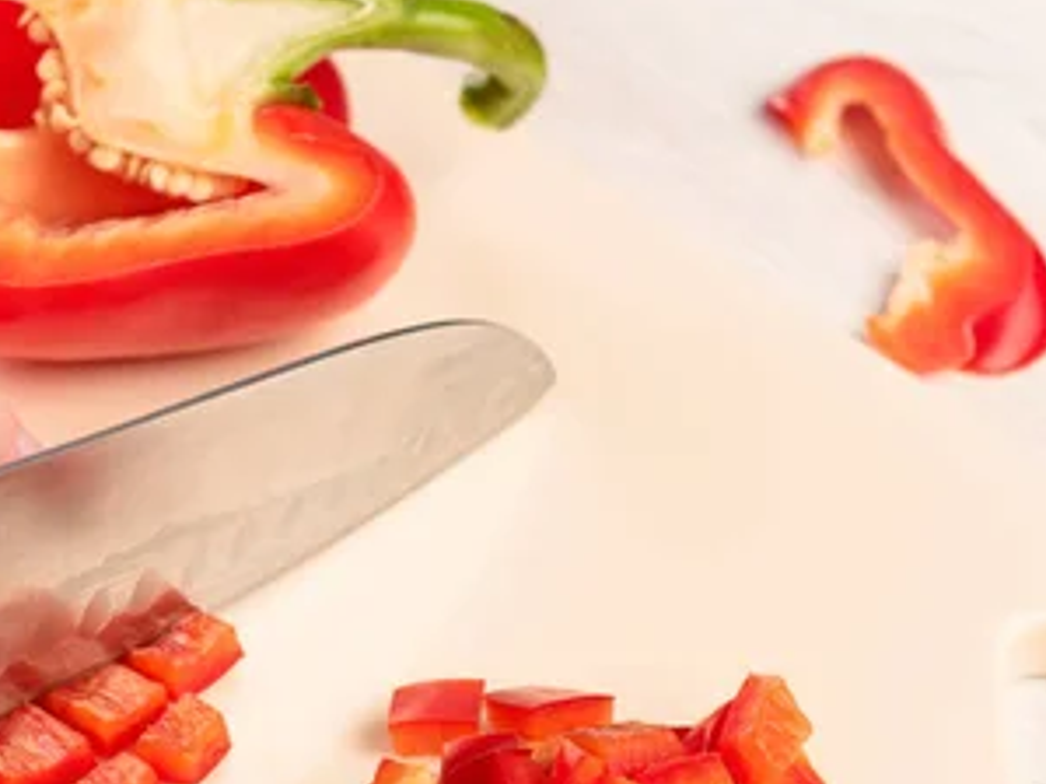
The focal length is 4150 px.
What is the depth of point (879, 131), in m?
0.872
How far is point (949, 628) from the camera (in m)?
0.729
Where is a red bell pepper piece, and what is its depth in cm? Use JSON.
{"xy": [935, 278], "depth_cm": 82.5}
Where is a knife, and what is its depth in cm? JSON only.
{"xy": [134, 530], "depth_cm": 68.3}
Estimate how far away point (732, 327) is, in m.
0.775
